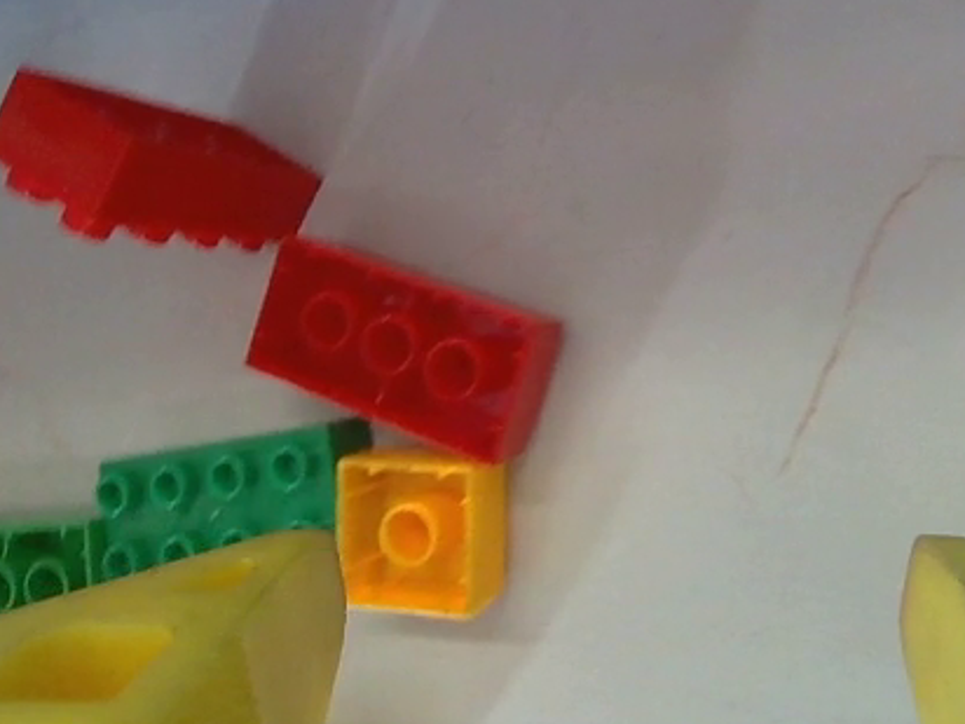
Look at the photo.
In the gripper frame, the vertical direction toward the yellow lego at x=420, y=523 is down.
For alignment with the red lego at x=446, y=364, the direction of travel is left.
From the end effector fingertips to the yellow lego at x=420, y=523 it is 11.8 centimetres.
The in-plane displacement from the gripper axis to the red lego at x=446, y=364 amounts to 3.8 centimetres to the left and 4.0 centimetres down.
